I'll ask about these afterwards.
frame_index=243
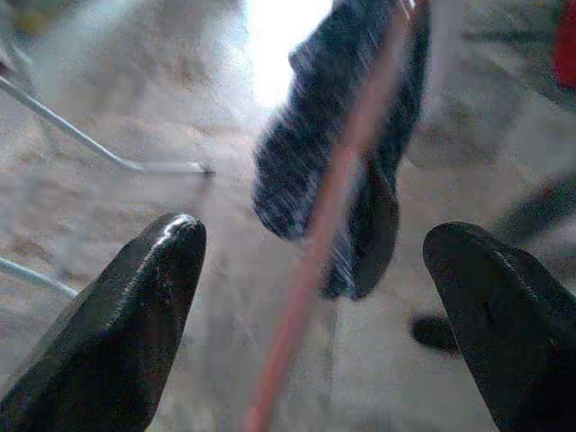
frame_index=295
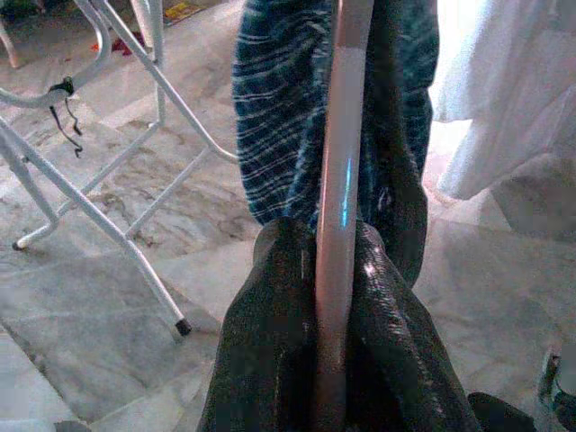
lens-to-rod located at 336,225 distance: 6.7 cm
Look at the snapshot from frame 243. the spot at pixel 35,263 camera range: 92.2 cm
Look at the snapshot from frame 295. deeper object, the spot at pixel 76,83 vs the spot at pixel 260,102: the spot at pixel 76,83
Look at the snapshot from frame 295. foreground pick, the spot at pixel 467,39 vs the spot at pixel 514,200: the spot at pixel 467,39
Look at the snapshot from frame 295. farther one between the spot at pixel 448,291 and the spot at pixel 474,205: the spot at pixel 474,205
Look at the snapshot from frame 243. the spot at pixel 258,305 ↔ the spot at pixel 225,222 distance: 23.8 cm
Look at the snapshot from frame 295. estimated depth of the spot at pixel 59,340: 80.4 cm
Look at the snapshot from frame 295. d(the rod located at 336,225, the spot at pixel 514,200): 101.6 cm
